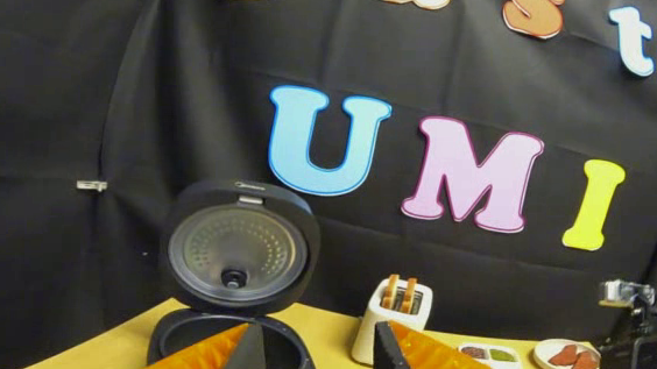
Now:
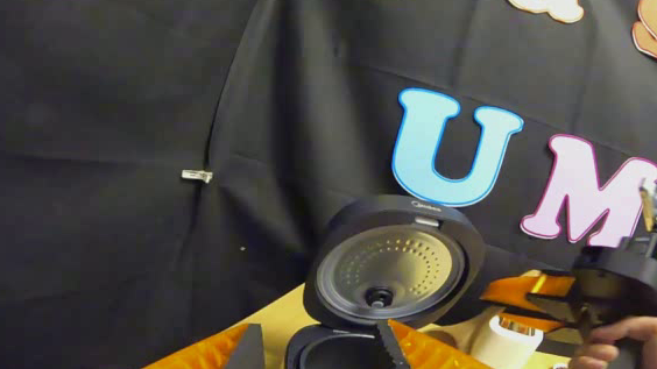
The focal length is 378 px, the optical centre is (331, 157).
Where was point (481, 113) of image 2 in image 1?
[350, 103]
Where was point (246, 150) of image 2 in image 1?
[136, 158]
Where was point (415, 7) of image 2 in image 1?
[283, 8]
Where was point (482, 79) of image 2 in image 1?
[350, 71]
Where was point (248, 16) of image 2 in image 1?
[131, 31]
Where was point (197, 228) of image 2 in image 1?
[98, 236]
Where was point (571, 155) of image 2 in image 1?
[444, 136]
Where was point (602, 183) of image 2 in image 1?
[480, 160]
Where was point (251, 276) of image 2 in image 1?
[152, 278]
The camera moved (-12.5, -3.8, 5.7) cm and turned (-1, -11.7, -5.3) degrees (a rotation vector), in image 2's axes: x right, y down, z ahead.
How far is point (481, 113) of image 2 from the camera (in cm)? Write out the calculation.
Match in image 1: (350, 103)
Lens distortion: too large to triangulate
Depth ~ 93.2 cm
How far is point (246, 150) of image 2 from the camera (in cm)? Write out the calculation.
Match in image 1: (136, 158)
Lens distortion: too large to triangulate
Depth ~ 111.1 cm
